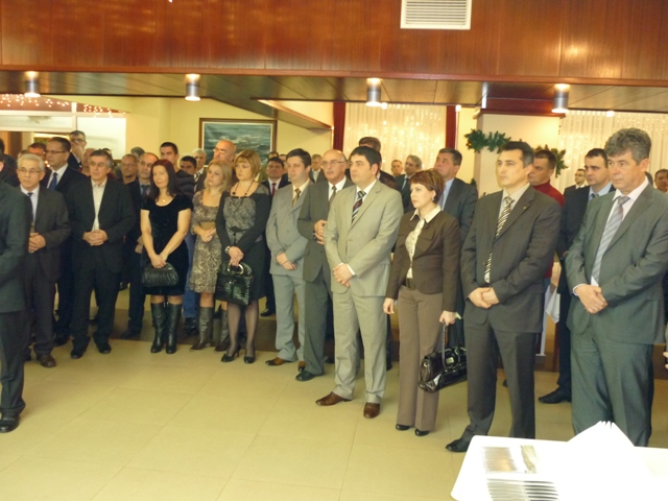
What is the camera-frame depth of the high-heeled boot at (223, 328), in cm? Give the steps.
Opposite edges: (226, 310), (219, 351)
Actual span across the line of sight ≈ 38.2 cm
Apparent span = √((226 − 219)² + (351 − 310)²) = 42 px
Focal length ≈ 640 px
Depth = focal length × actual span ÷ apparent span = 640 × 38.2 ÷ 42 = 582.1 cm
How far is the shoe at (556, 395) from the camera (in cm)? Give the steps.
Opposite edges: (538, 398), (571, 393)
Actual span across the line of sight ≈ 25.1 cm
Apparent span = √((571 − 538)² + (398 − 393)²) = 33 px
Depth = focal length × actual span ÷ apparent span = 640 × 25.1 ÷ 33 = 486.8 cm
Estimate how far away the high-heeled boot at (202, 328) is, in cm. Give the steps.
Opposite edges: (208, 307), (199, 349)
Actual span across the line of sight ≈ 39.5 cm
Apparent span = √((208 − 199)² + (349 − 307)²) = 43 px
Depth = focal length × actual span ÷ apparent span = 640 × 39.5 ÷ 43 = 587.9 cm
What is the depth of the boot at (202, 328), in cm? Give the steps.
Opposite edges: (209, 307), (200, 349)
Actual span across the line of sight ≈ 39.4 cm
Apparent span = √((209 − 200)² + (349 − 307)²) = 43 px
Depth = focal length × actual span ÷ apparent span = 640 × 39.4 ÷ 43 = 586.4 cm
